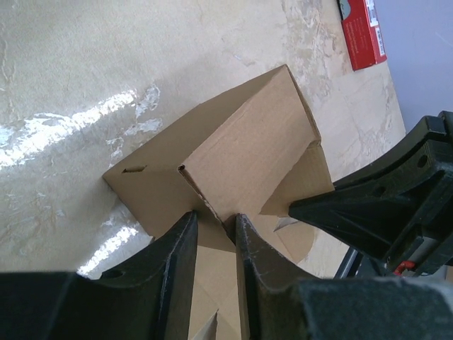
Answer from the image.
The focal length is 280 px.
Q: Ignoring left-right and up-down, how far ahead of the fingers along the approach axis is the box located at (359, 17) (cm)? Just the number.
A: 38.6
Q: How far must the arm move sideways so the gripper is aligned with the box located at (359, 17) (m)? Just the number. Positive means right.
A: +0.212
